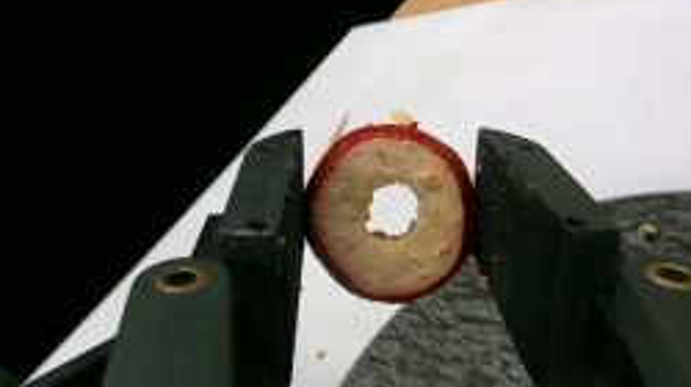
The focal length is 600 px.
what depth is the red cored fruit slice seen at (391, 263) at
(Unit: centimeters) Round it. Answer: The camera is separated from the red cored fruit slice seen at (391, 263) by 10 cm.
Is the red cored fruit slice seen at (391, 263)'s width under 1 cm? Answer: no
